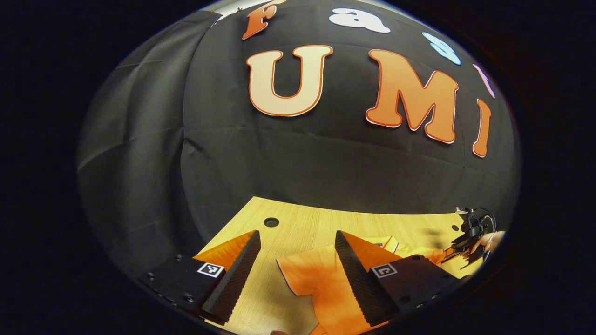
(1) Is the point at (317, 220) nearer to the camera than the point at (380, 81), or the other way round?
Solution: Looks like the point at (380, 81).
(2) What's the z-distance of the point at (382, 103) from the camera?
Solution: 36.0 cm or so.
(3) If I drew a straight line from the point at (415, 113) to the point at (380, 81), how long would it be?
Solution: Around 16.1 cm.
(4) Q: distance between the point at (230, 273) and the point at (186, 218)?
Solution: Best guess: 69.7 cm.
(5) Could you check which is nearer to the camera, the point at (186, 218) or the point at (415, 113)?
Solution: The point at (415, 113), it seems.
